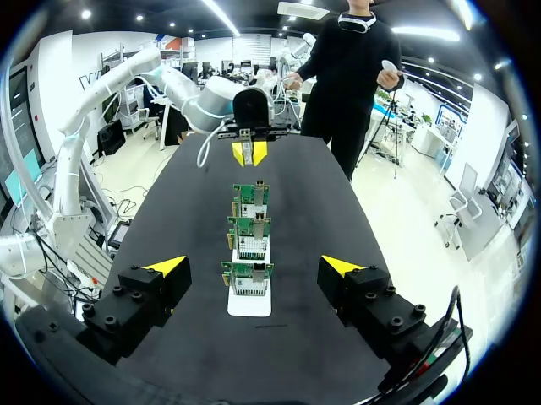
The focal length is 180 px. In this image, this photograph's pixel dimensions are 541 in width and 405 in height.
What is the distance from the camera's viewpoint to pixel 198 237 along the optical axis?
15.72 inches

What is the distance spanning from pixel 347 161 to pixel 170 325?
3.831 ft

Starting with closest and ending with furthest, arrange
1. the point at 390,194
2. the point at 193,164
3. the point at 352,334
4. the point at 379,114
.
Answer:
the point at 352,334 → the point at 193,164 → the point at 390,194 → the point at 379,114

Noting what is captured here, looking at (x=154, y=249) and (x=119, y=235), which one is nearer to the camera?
(x=154, y=249)

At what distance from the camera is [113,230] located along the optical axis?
823 millimetres

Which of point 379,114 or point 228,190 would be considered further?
point 379,114

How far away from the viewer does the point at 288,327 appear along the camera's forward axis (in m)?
0.256

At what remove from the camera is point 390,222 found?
4.759ft

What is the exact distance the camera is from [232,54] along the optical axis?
3979mm

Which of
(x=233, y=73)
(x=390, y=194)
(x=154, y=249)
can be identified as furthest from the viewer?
(x=233, y=73)

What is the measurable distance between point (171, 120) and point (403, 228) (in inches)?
125.81

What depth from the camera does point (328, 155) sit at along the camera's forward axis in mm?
695

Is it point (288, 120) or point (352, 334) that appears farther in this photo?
point (288, 120)

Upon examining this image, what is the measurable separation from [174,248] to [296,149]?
0.583 meters

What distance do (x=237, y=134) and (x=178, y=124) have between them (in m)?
2.395

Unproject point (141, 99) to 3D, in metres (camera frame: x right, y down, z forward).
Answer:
(-2.137, -1.768, 2.307)

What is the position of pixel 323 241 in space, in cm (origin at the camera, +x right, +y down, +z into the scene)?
(14.7, 10.5, 39.7)

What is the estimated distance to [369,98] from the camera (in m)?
0.729

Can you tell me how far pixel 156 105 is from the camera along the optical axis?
222.4cm

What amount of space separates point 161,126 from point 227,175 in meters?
2.517

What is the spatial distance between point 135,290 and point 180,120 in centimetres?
265.0

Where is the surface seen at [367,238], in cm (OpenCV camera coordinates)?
(27.7, 10.7, 40.0)

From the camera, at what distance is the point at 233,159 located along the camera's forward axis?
2.111 feet
